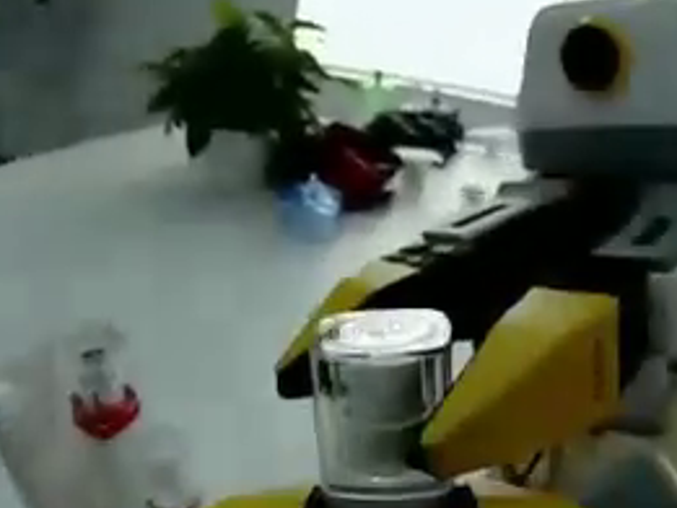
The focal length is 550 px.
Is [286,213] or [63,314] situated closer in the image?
[63,314]

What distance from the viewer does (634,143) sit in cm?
15.9

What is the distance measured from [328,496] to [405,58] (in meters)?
2.348

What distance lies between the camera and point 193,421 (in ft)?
1.516

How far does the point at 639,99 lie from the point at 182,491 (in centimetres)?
28.2

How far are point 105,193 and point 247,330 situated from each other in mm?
567

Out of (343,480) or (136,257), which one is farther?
(136,257)

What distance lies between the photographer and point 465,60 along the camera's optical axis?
2.171 m

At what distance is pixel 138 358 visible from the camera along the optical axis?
1.755ft

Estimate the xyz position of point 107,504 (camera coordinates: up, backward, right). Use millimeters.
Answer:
(-146, -280, -138)

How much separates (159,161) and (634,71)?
3.995 ft

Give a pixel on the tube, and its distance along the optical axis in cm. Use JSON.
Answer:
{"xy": [42, 449], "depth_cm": 23.0}

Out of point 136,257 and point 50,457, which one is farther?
point 136,257

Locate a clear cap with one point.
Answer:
(377, 387)

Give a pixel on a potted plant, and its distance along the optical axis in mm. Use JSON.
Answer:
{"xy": [242, 81], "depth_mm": 980}

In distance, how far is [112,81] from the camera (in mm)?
2725

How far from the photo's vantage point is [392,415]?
0.099 metres

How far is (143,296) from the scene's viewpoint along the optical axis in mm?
658

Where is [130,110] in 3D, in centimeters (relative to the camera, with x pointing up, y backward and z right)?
(76.9, -274.6, -112.5)

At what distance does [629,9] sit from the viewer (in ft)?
0.479
